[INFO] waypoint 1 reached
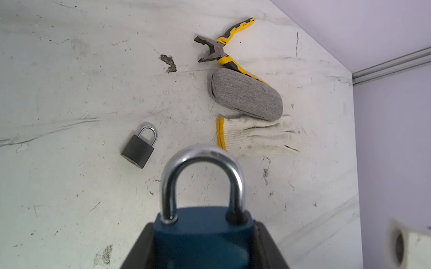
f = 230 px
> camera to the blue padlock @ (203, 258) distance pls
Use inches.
3.4in
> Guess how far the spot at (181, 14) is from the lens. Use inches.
14.4in
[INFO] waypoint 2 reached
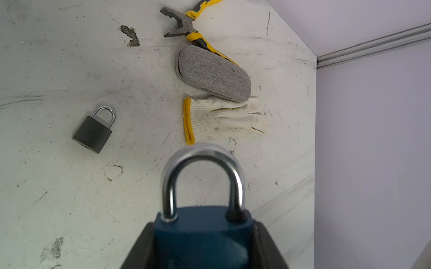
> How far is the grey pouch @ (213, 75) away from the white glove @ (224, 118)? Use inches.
3.0in
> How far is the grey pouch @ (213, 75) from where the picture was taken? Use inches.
13.9in
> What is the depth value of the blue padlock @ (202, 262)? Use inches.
3.4in
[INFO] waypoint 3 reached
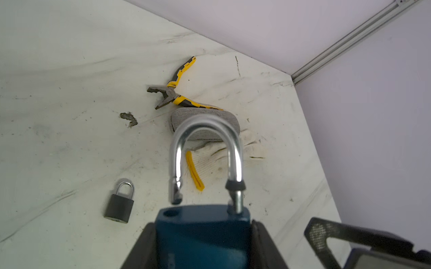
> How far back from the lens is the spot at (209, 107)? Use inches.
19.2in
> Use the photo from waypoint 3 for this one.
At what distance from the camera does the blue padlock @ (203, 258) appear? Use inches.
3.5in
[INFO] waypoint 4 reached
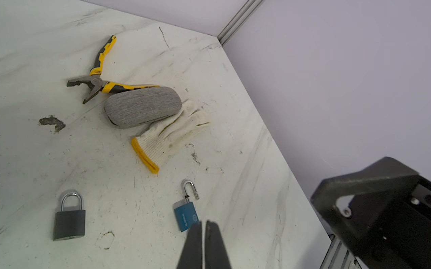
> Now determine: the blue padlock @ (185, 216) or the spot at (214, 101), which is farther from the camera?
The spot at (214, 101)
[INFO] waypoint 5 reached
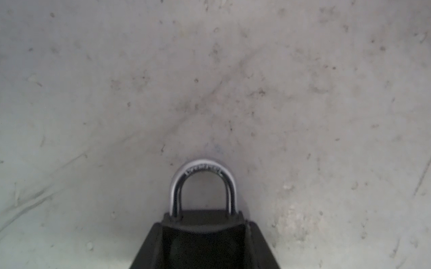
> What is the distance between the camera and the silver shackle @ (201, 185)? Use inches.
3.8in
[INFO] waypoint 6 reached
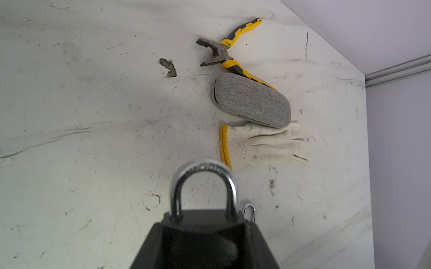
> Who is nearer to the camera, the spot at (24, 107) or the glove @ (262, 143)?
The spot at (24, 107)
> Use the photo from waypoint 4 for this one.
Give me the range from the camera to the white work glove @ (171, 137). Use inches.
16.8in
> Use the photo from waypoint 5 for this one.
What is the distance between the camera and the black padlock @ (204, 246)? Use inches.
3.4in
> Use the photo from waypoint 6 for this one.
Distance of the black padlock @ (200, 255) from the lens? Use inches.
3.4in
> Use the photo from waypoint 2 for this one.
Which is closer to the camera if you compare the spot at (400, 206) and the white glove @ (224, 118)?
The white glove @ (224, 118)
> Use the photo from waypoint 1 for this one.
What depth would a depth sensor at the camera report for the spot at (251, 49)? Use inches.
18.0in
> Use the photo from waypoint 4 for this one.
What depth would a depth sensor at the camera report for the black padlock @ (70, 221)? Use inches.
10.9in
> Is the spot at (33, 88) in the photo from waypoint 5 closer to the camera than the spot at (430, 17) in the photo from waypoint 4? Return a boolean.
True
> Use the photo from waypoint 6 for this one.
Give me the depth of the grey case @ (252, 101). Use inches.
14.0in
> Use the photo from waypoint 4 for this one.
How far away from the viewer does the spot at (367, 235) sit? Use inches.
6.5in
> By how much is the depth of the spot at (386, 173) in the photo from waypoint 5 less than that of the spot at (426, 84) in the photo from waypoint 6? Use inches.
20.3in
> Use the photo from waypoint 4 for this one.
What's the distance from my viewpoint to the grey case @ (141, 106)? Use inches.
15.4in
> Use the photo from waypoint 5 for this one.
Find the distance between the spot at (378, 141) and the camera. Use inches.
3.7in
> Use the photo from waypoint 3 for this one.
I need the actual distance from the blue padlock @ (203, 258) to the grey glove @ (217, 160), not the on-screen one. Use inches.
14.1in
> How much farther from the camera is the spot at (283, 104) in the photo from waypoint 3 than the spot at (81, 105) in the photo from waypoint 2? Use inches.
18.1in
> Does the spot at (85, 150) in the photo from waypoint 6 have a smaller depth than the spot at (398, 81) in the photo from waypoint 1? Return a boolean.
True
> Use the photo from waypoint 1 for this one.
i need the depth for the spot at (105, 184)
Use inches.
10.7in
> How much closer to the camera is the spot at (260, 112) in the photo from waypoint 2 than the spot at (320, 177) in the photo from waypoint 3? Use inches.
7.6in
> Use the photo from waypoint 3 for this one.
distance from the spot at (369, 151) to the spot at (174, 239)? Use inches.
28.9in
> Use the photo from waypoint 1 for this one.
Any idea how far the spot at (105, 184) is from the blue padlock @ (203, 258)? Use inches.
8.8in
